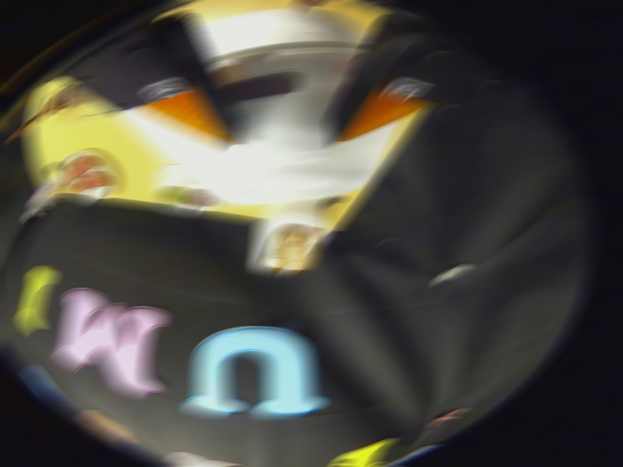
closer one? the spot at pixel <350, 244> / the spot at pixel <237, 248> The spot at pixel <237, 248>
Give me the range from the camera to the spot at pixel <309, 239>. About 43 centimetres
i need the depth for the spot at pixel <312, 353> About 46 centimetres
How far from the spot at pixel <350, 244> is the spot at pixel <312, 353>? About 42 centimetres
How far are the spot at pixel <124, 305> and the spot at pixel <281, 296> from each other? About 44 centimetres
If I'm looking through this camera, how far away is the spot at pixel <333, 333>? About 51 centimetres
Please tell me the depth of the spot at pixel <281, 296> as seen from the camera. About 54 centimetres
